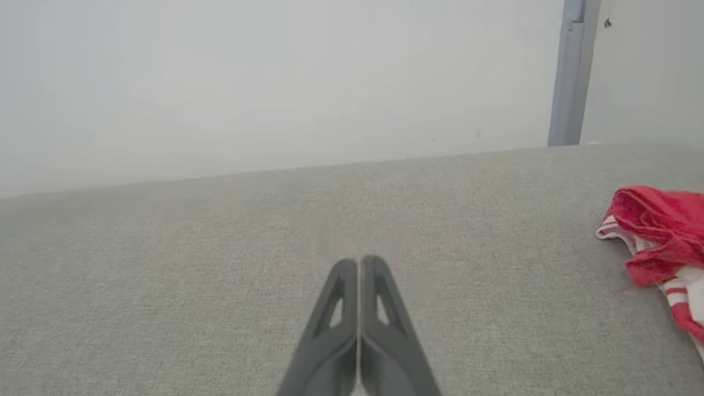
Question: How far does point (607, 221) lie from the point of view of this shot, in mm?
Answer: The range from the camera to point (607, 221) is 300 mm.

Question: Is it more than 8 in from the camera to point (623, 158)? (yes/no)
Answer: yes

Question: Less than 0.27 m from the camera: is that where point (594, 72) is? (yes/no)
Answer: no

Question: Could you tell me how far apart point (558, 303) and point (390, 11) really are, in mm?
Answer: The distance separating point (558, 303) and point (390, 11) is roughly 462 mm.

